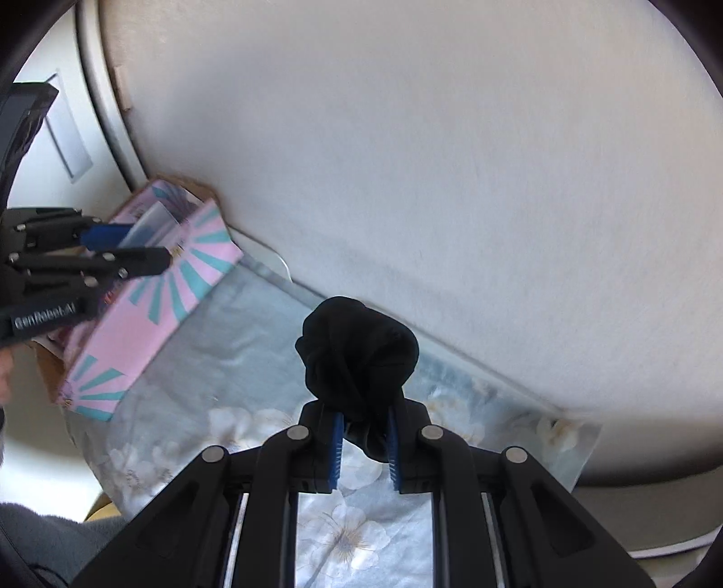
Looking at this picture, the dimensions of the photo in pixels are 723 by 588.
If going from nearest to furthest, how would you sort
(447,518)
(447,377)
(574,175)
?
1. (447,518)
2. (574,175)
3. (447,377)

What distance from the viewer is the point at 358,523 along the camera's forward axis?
20.4 cm

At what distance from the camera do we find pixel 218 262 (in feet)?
1.051

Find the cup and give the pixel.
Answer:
(153, 224)

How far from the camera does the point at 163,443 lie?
223 millimetres

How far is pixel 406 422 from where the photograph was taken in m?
0.083

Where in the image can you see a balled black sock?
[357,358]

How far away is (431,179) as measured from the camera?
169 mm

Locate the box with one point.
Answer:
(149, 311)

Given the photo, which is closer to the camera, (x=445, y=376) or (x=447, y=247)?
(x=447, y=247)

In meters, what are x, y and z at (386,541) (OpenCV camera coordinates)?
(0.027, 0.231, 0.194)

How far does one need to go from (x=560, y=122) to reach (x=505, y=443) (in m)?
0.298

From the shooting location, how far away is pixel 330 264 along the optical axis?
1.003 feet

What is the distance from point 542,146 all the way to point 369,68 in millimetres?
110

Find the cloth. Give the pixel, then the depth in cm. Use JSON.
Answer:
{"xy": [253, 343], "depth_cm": 29.1}

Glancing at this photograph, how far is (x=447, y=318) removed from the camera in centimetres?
26.4

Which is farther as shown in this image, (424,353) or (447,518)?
(424,353)

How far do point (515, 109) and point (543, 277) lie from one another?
0.115 metres

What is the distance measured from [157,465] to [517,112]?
42.4 centimetres

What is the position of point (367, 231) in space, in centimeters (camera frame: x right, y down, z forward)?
(0.8, -6.3, 24.3)

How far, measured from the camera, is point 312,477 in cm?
6.5
